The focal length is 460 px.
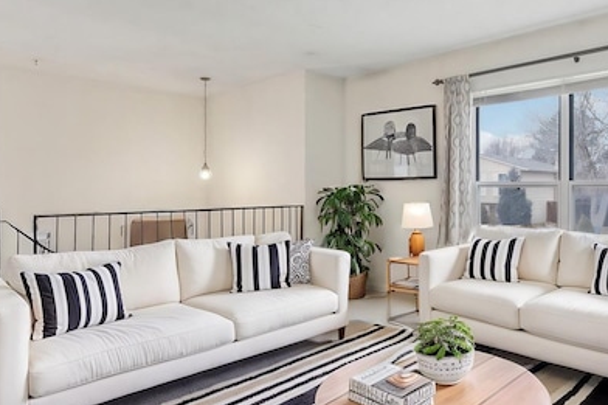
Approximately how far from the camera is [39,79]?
5.55 m

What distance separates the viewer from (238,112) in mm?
6321

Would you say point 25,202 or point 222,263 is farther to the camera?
point 25,202

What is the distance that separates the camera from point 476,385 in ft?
6.48

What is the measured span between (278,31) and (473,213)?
2.56m

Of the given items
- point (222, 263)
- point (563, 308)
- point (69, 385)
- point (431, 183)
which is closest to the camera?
point (69, 385)

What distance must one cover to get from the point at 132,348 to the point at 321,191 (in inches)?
131

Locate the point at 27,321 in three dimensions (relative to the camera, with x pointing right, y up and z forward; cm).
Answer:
(-127, -55, 215)

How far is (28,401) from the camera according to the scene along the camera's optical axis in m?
2.15

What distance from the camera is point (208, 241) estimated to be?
350 cm

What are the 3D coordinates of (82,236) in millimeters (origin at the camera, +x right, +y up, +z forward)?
(-2821, -431, 5965)

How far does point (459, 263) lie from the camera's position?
377cm

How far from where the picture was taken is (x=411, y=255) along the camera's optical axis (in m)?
4.62

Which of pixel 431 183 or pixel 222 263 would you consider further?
pixel 431 183

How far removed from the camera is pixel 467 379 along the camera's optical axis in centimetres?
204

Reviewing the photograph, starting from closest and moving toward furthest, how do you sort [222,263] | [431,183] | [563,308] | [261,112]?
[563,308] → [222,263] → [431,183] → [261,112]

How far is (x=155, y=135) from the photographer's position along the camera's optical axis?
258 inches

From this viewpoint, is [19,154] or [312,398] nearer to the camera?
[312,398]

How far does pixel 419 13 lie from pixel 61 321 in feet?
10.7

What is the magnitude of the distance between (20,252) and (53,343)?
376 cm

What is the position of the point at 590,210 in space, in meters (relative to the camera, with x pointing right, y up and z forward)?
(2.44, -0.06, 3.87)

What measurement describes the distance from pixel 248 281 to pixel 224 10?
209 centimetres

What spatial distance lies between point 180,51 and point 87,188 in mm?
2388
